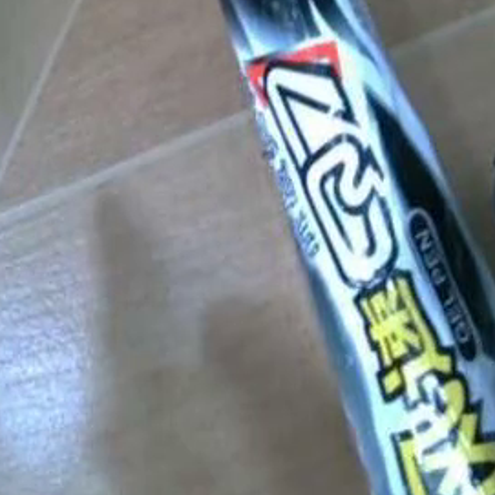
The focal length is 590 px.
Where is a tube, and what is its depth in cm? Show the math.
Position in the image: (373, 254)
Endpoints: (292, 232), (440, 166)
Span in pixels = √((440 − 292)² + (232 − 166)²) = 162 px
Real span ≈ 3.5 cm
Depth = focal length × real span ÷ span in pixels = 590 × 3.5 ÷ 162 = 12.7 cm
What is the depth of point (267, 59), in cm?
13.8
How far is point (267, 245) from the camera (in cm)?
16.7
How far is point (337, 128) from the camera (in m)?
0.130
